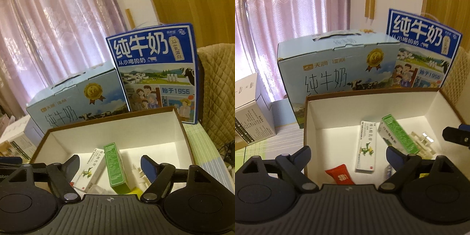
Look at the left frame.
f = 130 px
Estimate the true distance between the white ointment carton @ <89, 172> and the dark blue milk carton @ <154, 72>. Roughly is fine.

30 centimetres

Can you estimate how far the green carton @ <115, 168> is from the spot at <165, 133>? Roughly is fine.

15 centimetres

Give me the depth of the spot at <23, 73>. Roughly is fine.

114 centimetres

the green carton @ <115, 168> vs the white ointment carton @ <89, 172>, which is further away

the white ointment carton

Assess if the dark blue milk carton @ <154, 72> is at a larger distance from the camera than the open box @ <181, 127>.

yes

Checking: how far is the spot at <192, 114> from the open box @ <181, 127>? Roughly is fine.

15 centimetres

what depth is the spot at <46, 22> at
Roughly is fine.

89 centimetres

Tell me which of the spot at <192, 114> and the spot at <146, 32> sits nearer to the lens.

the spot at <146, 32>

